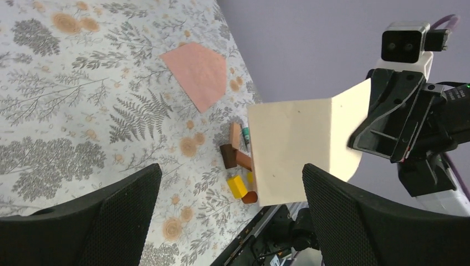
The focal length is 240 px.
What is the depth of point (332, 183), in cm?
10.7
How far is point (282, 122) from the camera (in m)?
0.207
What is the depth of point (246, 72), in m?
0.795
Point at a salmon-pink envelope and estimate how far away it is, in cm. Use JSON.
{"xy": [194, 63], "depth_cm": 62.5}
